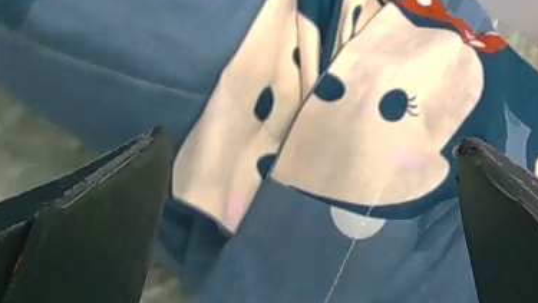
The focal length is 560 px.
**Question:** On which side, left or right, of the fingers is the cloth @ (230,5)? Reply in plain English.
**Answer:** Left for the cloth @ (230,5).

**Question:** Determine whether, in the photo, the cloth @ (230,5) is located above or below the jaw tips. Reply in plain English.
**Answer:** The cloth @ (230,5) appears above the jaw tips in the photo.

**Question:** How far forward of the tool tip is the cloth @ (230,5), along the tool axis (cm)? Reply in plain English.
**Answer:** The cloth @ (230,5): 9.3cm.

